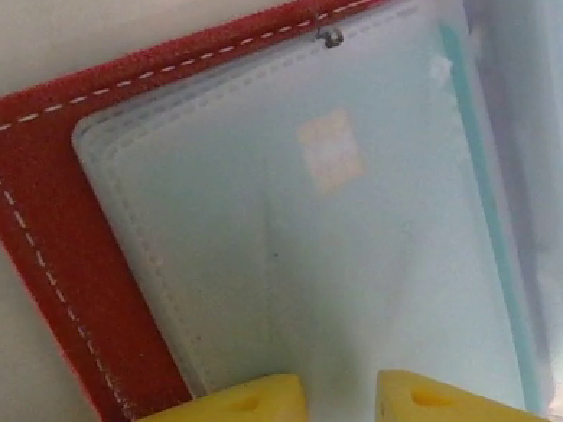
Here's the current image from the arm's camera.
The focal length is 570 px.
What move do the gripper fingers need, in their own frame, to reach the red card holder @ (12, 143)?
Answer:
Move 3.9 cm left, 4.7 cm up and 0.6 cm back.
